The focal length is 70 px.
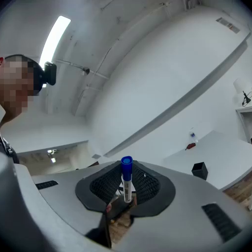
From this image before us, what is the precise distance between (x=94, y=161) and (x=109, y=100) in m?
1.84

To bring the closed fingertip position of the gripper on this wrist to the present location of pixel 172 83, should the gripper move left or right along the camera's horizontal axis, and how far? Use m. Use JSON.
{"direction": "right", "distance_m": 0.613}

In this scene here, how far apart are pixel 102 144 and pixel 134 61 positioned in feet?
5.95

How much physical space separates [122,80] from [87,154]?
2.39 m

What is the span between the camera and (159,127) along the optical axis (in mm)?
1077

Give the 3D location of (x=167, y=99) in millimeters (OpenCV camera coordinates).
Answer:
(540, -339, 864)

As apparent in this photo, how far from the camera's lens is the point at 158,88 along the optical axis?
91.3 centimetres

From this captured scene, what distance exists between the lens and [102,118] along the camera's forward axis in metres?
1.59

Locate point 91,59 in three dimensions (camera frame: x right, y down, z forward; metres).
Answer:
(-0.590, -1.155, 0.959)

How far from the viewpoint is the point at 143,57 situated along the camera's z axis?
0.95 metres

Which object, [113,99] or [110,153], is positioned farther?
[110,153]

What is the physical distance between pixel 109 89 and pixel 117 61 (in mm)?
596

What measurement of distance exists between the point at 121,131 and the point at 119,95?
2.149 feet

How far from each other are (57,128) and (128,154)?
166.6cm

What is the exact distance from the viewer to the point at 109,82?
4.575 ft

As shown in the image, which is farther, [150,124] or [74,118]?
[74,118]

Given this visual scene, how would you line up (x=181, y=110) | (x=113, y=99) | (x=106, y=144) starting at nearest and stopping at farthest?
(x=181, y=110), (x=113, y=99), (x=106, y=144)

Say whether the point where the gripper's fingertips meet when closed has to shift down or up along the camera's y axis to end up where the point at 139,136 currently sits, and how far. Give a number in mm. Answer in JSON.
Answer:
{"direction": "down", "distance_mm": 125}

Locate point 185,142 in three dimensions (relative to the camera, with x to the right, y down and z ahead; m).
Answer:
(0.842, 0.236, 0.888)

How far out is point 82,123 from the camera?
1858 millimetres

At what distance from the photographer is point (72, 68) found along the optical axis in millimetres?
986

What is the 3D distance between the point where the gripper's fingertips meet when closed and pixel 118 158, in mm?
1651

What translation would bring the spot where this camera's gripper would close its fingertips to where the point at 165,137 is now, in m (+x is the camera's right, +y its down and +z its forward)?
(0.600, 0.124, 0.938)

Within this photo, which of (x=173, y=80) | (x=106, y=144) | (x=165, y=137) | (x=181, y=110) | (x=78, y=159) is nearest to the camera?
(x=173, y=80)

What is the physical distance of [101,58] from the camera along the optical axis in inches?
40.33

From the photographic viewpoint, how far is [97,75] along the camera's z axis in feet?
4.00

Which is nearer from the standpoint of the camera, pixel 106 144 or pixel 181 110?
pixel 181 110
